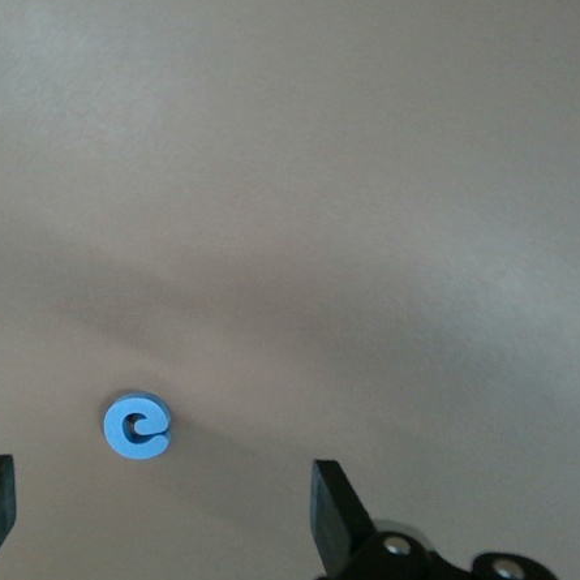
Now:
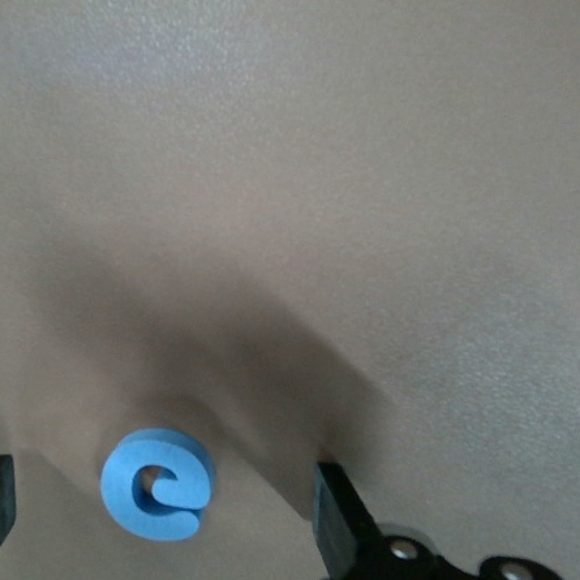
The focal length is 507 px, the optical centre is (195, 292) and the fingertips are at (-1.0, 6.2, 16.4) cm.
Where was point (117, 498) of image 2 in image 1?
[115, 434]
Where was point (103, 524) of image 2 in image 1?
[105, 452]
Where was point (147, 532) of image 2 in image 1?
[134, 453]
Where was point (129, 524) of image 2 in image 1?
[122, 450]
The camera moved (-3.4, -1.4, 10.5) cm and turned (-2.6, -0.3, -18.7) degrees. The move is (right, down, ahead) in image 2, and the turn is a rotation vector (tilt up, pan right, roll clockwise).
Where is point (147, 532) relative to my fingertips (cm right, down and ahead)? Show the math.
Same point in image 1: (134, 453)
Lens distortion: small
With the camera's turn undone = (134, 453) rotated by (2.6, 0.3, 18.7) degrees = (93, 401)
Disparity in y = 401 - 532 = -131 px
Pixels from centre = 401 - 292 = 109 px
Depth = (focal length * move down - pixels from centre * move ahead) / disparity = (507 * (-1.4) - 109 * 10.5) / (-131) = (-709.8 - 1144.5) / (-131) = -1854.3 / (-131) = 14.2 cm
Right of the camera = (x - centre x) * depth / focal length = (147 - 195) * 14.2 / 507 = -1.3 cm
Down from the camera = (y - centre y) * depth / focal length = (532 - 292) * 14.2 / 507 = 6.7 cm
From the fingertips = (right, down, depth) - fingertips = (-1.3, 6.7, 14.2) - (-1.0, 6.2, 16.4) = (-0.3, 0.5, -2.2) cm
Between the fingers? yes
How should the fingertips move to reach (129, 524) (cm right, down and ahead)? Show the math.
Same point in image 1: (122, 450)
Lens distortion: small
With the camera's turn undone = (122, 450) rotated by (2.6, 0.3, 18.7) degrees = (83, 395)
Disparity in y = 395 - 524 = -129 px
Pixels from centre = 395 - 292 = 103 px
Depth = (focal length * move down - pixels from centre * move ahead) / disparity = (507 * (-1.4) - 103 * 10.5) / (-129) = (-709.8 - 1081.5) / (-129) = -1791.3 / (-129) = 13.9 cm
Right of the camera = (x - centre x) * depth / focal length = (129 - 195) * 13.9 / 507 = -1.8 cm
Down from the camera = (y - centre y) * depth / focal length = (524 - 292) * 13.9 / 507 = 6.4 cm
From the fingertips = (right, down, depth) - fingertips = (-1.8, 6.4, 13.9) - (-1.0, 6.2, 16.4) = (-0.8, 0.2, -2.5) cm
Between the fingers? maybe
